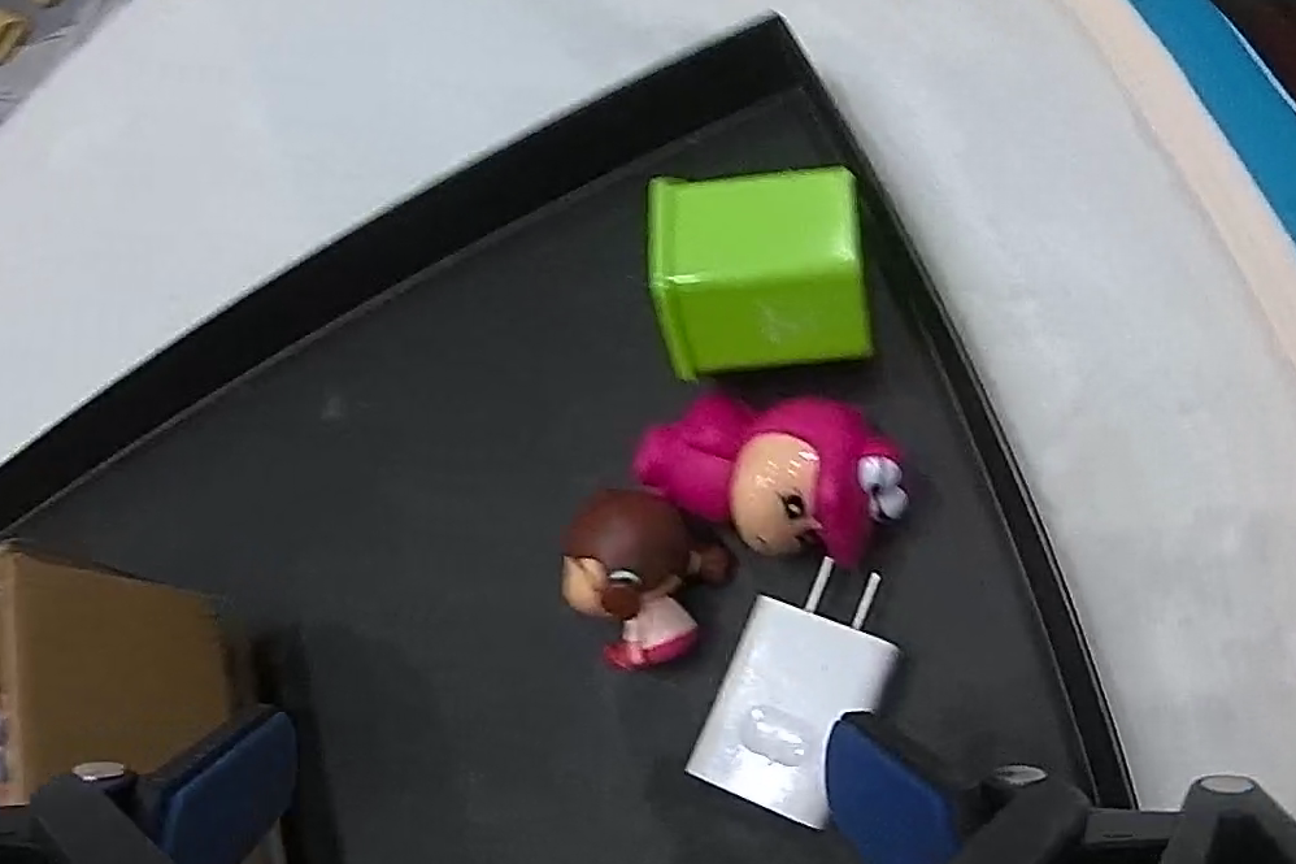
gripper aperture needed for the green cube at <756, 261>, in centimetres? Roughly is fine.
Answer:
About 5 cm.
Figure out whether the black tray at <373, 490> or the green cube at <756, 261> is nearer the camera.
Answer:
The green cube.
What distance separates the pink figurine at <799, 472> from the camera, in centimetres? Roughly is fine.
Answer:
About 21 cm.
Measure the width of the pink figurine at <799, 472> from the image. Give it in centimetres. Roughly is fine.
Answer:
About 3 cm.
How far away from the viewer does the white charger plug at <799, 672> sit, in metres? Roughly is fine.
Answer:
About 0.21 m.
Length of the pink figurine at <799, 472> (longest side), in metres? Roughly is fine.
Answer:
About 0.07 m.
